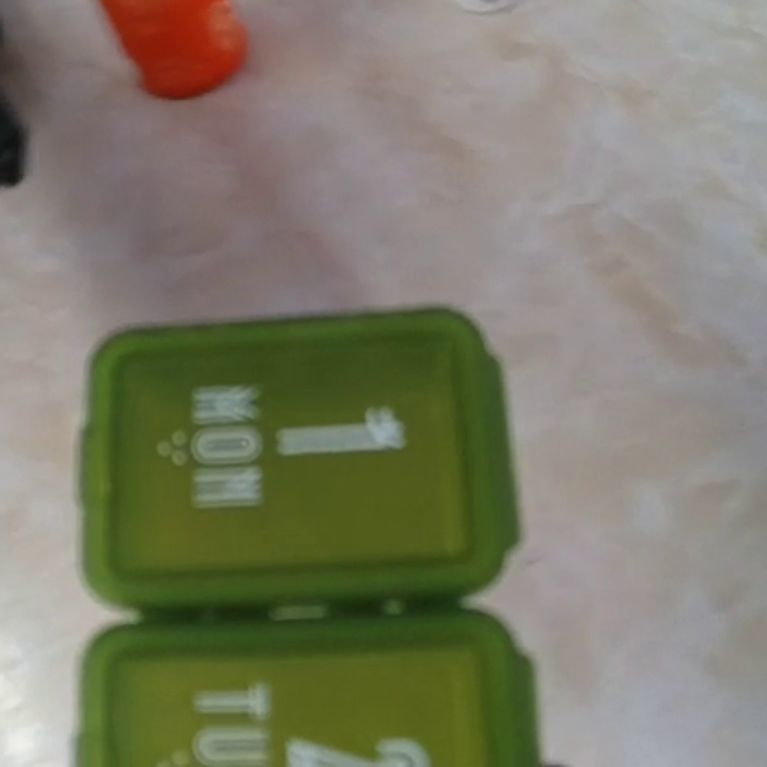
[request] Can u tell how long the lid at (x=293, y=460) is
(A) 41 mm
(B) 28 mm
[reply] A
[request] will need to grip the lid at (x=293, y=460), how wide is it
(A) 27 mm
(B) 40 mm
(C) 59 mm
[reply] A
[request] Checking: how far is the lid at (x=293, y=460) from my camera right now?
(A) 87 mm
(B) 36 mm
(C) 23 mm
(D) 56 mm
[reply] A
